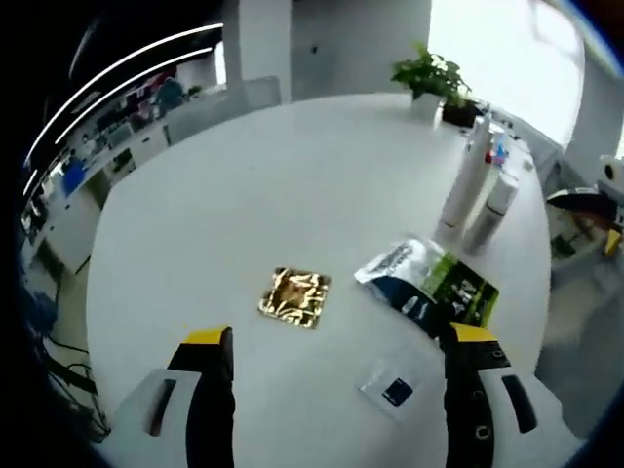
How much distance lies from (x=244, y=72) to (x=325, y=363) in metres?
2.70

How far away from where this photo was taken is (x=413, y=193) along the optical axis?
13.11 inches

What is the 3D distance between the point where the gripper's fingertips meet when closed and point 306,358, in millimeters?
75

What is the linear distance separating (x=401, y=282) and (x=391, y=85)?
8.679 feet

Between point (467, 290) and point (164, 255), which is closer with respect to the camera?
point (467, 290)

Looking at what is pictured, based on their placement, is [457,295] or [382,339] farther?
[457,295]

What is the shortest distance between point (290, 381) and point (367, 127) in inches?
25.71

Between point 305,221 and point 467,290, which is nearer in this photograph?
point 467,290

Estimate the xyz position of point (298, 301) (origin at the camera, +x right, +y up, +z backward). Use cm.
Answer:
(-3.5, -6.4, -20.6)

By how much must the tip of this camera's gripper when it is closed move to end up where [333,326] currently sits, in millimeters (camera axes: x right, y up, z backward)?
(4, -33, -65)

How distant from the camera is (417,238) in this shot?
261mm

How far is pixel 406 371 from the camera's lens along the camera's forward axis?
6.09 inches

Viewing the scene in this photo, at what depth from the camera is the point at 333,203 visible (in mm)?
311

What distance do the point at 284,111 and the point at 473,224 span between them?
32.76 inches

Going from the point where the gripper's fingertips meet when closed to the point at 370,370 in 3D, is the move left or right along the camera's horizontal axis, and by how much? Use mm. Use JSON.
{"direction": "right", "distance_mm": 38}

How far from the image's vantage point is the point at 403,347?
6.73 inches

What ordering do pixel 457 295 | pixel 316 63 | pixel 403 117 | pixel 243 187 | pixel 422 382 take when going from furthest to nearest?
pixel 316 63 → pixel 403 117 → pixel 243 187 → pixel 457 295 → pixel 422 382

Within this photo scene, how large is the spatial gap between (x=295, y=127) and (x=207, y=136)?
1.163 feet

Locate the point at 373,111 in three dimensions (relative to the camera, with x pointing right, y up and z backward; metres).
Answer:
(0.176, 0.542, -0.741)

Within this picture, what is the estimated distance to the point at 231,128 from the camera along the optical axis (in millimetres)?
628

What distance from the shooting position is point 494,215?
18.4 centimetres

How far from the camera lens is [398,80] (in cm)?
69.3

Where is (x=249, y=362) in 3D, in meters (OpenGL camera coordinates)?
(-0.079, -0.116, -0.160)

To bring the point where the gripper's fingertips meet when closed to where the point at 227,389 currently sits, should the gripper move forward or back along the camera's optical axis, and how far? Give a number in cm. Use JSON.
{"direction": "back", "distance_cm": 6.5}

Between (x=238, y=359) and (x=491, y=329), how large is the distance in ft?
0.91

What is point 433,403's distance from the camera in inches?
5.10

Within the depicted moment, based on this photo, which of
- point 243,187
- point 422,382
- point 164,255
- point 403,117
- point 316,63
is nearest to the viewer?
point 422,382
